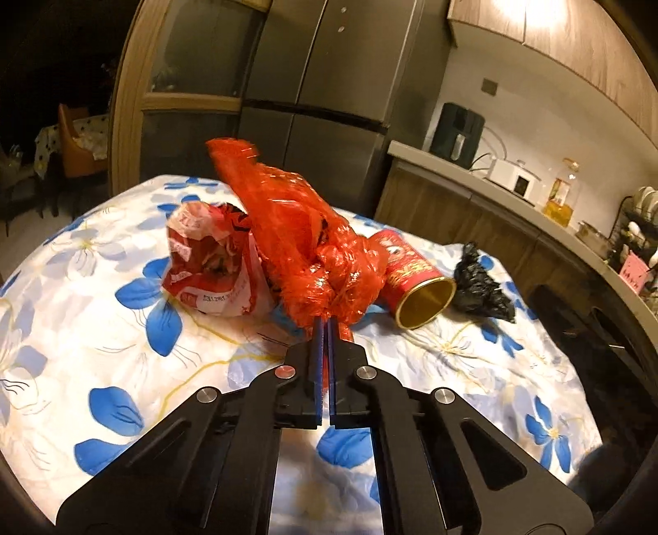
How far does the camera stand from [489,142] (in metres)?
1.012

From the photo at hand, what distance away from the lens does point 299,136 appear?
34.17 inches

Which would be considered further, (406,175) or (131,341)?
(406,175)

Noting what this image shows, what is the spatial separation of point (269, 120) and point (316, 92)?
25.5 centimetres

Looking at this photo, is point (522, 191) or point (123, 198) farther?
point (522, 191)

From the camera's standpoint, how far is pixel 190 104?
2.606ft

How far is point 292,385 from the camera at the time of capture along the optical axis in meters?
0.074

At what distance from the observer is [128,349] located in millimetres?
116

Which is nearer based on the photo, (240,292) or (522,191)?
(240,292)

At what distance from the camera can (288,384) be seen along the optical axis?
7.2 centimetres

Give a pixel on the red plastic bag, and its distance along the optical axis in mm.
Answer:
(313, 247), 139 mm

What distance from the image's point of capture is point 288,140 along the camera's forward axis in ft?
2.968

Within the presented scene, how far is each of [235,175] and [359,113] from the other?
772 millimetres

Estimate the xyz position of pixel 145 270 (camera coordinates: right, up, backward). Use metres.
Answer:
(-0.158, -0.007, -0.178)

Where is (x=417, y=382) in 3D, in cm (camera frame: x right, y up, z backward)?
(7.0, -9.2, -16.8)

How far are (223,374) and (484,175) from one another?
4.348ft

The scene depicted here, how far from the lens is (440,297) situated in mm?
225

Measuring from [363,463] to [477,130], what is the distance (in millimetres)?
1292
